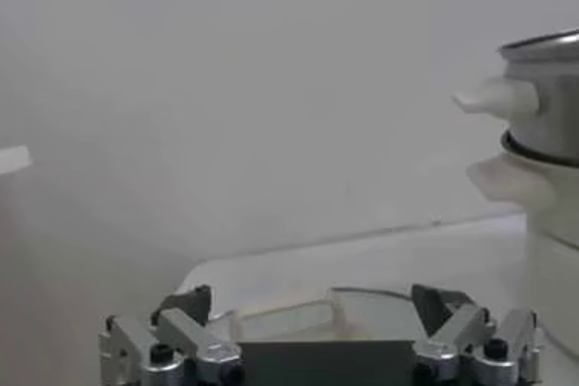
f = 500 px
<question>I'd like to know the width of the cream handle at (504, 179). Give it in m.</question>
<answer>0.027 m</answer>
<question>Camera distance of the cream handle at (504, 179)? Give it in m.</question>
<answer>0.353 m</answer>
